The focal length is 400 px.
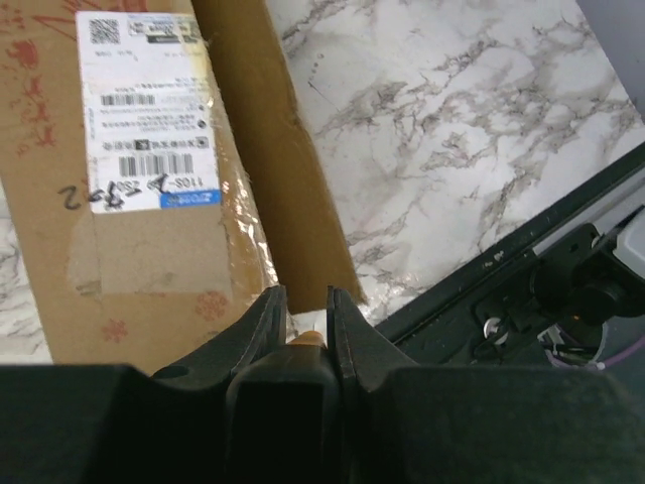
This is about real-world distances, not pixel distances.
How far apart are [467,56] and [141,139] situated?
39.5 centimetres

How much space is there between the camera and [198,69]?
259 millimetres

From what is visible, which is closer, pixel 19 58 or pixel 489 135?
pixel 19 58

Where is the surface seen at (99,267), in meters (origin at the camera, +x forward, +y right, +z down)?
(0.231, -0.133, 0.012)

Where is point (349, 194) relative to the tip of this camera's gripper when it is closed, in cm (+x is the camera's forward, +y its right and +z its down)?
(26.2, 3.1, -7.4)

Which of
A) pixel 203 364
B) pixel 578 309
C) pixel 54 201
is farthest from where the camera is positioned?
pixel 578 309

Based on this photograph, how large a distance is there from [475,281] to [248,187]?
0.966 ft

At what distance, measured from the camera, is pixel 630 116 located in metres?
0.524

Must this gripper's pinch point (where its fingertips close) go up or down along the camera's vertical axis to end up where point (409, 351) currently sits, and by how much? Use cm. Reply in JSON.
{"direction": "down", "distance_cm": 9.0}

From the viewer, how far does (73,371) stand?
1.32 inches

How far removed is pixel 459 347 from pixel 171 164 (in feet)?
1.105

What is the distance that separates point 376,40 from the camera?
44.0cm

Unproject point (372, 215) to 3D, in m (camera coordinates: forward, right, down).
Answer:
(0.415, 0.049, -0.033)

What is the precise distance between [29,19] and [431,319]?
1.335 feet

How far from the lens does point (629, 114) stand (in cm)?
52.3

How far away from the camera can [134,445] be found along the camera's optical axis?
0.110 feet

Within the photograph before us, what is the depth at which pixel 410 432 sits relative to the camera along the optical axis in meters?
0.031

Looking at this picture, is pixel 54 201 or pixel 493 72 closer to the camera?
pixel 54 201

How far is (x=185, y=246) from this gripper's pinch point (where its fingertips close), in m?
0.125

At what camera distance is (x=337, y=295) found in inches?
5.07

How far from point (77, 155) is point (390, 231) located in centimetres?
28.7

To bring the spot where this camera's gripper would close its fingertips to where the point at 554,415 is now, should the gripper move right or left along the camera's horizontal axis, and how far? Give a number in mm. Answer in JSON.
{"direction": "right", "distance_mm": 25}

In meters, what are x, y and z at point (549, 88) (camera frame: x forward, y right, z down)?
(0.495, 0.283, -0.201)

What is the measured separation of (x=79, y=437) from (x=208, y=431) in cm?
2.5

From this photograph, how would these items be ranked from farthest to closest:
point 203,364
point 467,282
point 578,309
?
point 467,282
point 578,309
point 203,364

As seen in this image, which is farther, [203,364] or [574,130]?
[574,130]

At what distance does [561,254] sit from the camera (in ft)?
1.488
